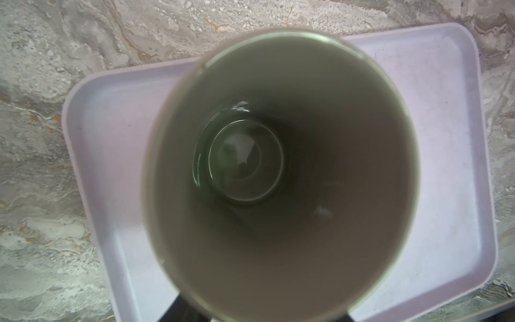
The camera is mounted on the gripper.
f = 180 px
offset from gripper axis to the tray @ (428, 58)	right by 7 in / up by 4 in
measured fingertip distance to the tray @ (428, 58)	10 in
